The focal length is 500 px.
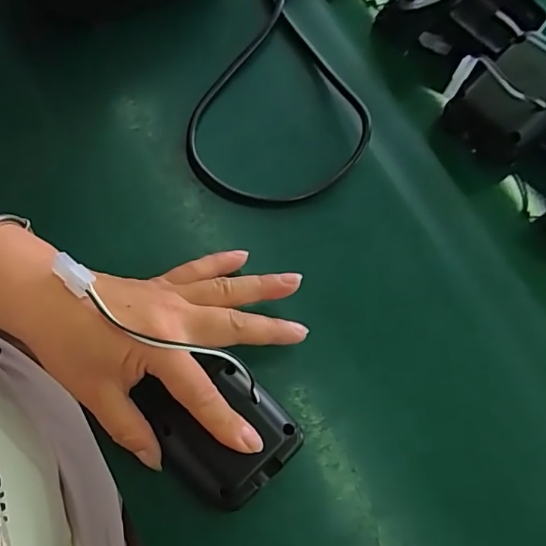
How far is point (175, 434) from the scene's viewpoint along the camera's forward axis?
0.256 m

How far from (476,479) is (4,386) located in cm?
30.2

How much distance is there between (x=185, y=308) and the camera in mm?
266

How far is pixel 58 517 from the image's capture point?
30.5 cm

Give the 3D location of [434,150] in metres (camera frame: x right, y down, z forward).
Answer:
(0.111, -0.084, 0.414)

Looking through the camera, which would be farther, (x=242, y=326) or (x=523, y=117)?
(x=523, y=117)

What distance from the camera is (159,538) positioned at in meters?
0.266

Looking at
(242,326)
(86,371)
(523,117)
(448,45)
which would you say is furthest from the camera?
(448,45)

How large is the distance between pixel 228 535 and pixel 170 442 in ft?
0.238

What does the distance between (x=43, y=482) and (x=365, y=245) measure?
0.268 metres

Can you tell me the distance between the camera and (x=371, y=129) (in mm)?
383

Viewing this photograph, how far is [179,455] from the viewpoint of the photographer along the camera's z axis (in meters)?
0.254

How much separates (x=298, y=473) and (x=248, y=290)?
11.5cm

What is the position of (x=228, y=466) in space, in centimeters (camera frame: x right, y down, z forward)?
(-2.4, 10.4, 25.3)

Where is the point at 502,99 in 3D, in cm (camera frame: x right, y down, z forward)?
(14.6, -10.9, 39.3)

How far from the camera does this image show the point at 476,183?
40.7cm

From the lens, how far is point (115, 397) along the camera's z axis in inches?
9.55

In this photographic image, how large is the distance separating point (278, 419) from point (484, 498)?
5.47 inches

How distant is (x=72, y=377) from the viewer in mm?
243

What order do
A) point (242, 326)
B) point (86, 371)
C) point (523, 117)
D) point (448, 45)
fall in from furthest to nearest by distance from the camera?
point (448, 45)
point (523, 117)
point (242, 326)
point (86, 371)

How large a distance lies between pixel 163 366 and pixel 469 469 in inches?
7.97

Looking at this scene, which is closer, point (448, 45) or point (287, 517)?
point (287, 517)
